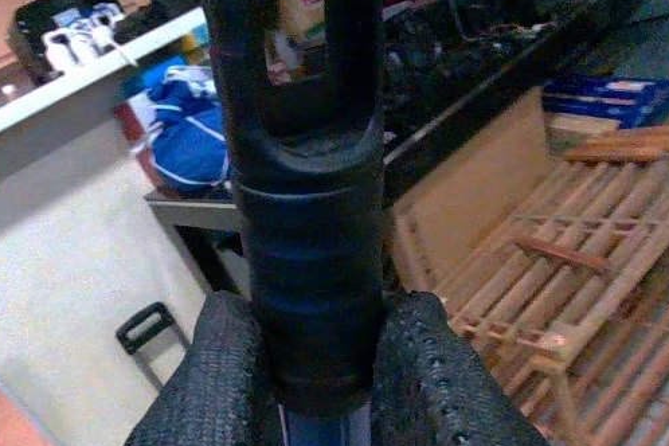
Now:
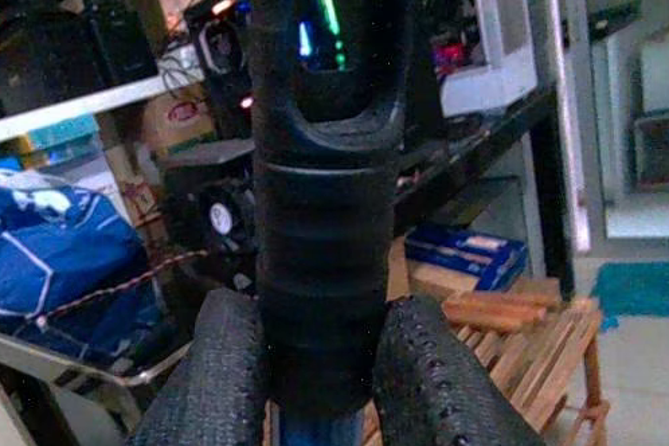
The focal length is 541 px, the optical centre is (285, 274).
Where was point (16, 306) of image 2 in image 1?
[206, 176]
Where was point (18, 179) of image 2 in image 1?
[189, 72]
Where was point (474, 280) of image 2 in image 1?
[615, 122]
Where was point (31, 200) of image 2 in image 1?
[204, 89]
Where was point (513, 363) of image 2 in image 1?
[651, 188]
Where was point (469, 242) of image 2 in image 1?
[611, 87]
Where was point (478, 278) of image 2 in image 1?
[619, 121]
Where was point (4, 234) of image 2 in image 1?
[188, 118]
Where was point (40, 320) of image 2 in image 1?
[227, 184]
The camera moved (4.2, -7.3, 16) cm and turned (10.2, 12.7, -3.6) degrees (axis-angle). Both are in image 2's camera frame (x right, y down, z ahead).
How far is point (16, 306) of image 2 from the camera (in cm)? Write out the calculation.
In image 1: (206, 176)
Lens distortion: small
With the camera's turn undone = (206, 176) rotated by (-10.2, -12.7, 3.6) degrees = (83, 262)
Disparity in x = 83 - 16 = 67 px
Pixels from centre = 83 - 285 = -202 px
Depth = (focal length * move right - pixels from centre * move ahead) / disparity = (541 * 4.2 - (-202) * 16) / 67 = (2272.2 - (-3232)) / 67 = 5504.2 / 67 = 82.2 cm
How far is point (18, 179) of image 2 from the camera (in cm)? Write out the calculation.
In image 1: (189, 72)
Lens distortion: small
With the camera's turn undone = (189, 72) rotated by (-10.2, -12.7, 3.6) degrees = (77, 158)
Disparity in x = 77 - 18 = 59 px
Pixels from centre = 77 - 285 = -208 px
Depth = (focal length * move right - pixels from centre * move ahead) / disparity = (541 * 4.2 - (-208) * 16) / 59 = (2272.2 - (-3328)) / 59 = 5600.2 / 59 = 94.9 cm
